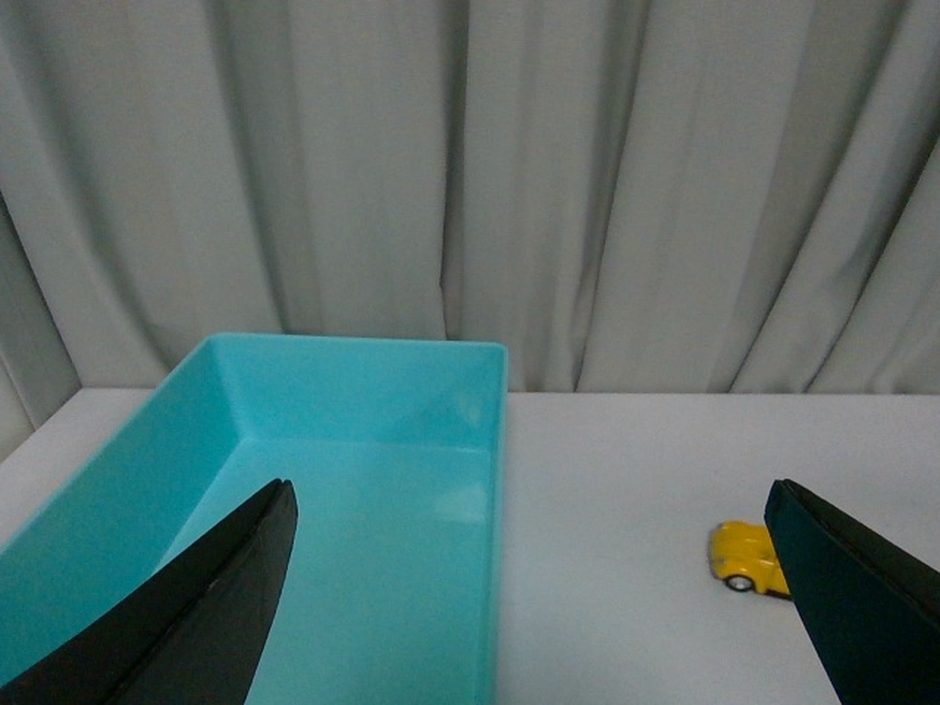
Q: How far are the gripper fingertips from the teal plastic bin @ column 500, row 441? I need it in millimeters. Leave out the unit.
A: 263
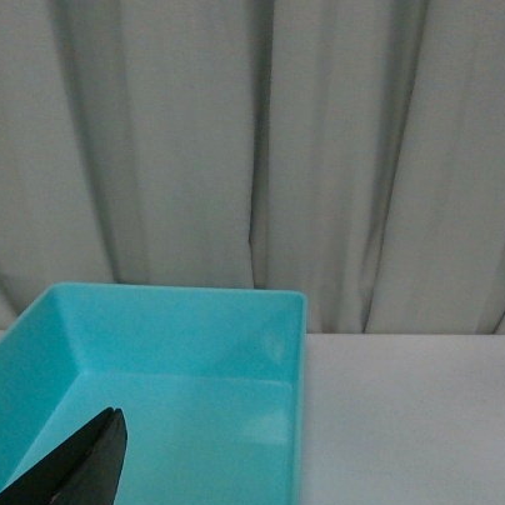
Q: How far are the gripper fingertips from the turquoise bin @ column 60, row 413? I need it in millimeters. Leave out the unit.
A: 422
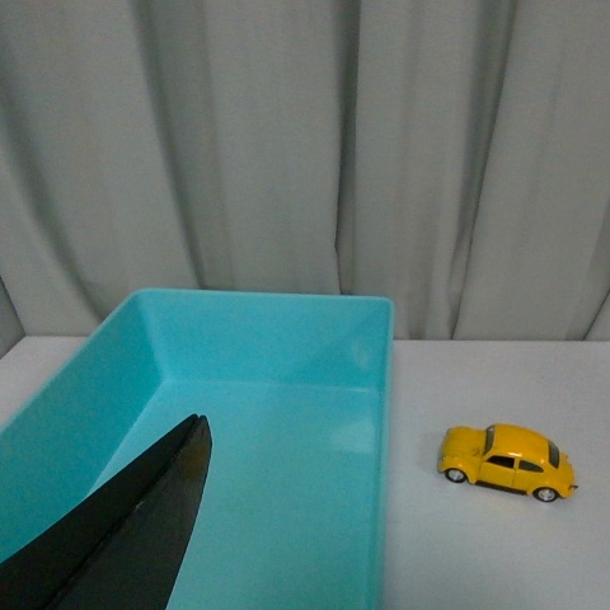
Q: How far are the gripper fingertips from the yellow beetle toy @ column 506, row 460? I need it in millimeters. Leave out the unit.
A: 314
